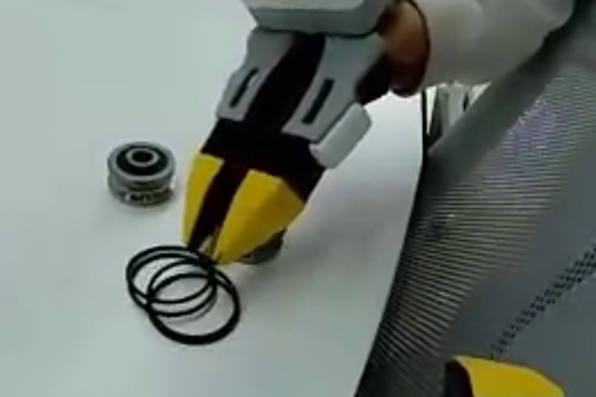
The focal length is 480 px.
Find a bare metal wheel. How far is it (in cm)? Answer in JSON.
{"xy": [140, 174], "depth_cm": 28.4}
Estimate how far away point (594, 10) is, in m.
0.26
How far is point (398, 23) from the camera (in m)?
0.25
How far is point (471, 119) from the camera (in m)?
0.36
